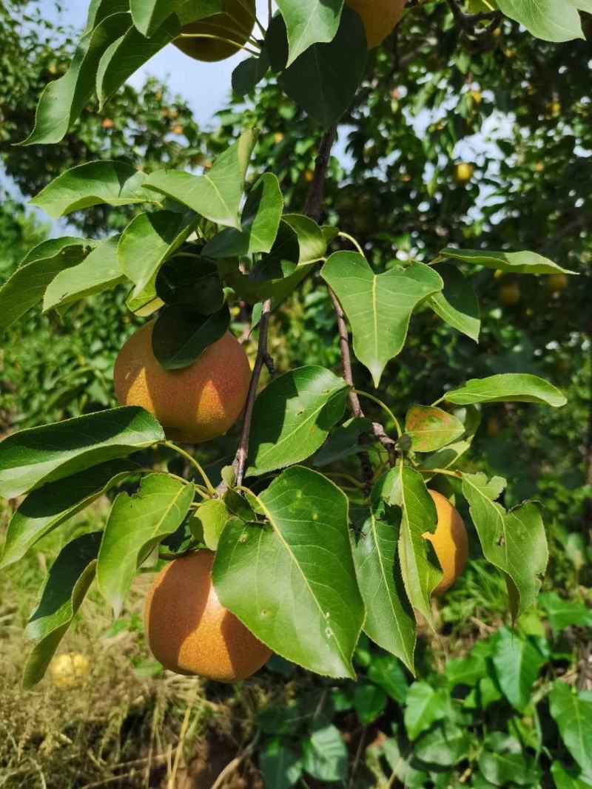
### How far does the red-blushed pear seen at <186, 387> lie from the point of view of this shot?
56.5 centimetres

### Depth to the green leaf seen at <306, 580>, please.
48.3 centimetres

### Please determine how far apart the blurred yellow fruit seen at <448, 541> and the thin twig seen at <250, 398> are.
17.5 centimetres

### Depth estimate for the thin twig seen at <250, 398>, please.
57.3 centimetres

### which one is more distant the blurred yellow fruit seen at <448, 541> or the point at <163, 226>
The blurred yellow fruit seen at <448, 541>

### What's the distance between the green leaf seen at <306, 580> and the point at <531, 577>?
15.9 centimetres

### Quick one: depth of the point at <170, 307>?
55.3 centimetres

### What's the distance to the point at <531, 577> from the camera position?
56.0 centimetres

